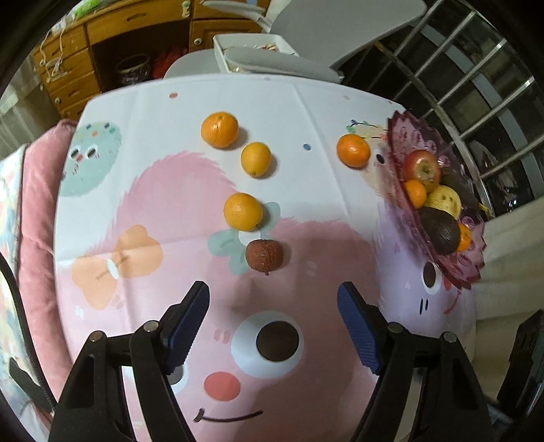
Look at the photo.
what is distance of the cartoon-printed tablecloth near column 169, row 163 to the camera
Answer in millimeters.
197 millimeters
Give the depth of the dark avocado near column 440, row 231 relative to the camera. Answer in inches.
7.8 inches
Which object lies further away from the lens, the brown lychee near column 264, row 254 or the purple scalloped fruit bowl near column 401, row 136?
the purple scalloped fruit bowl
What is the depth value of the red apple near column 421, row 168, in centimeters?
22.8 centimeters
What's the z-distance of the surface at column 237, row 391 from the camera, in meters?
0.152 meters
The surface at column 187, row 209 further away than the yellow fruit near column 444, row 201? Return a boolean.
false
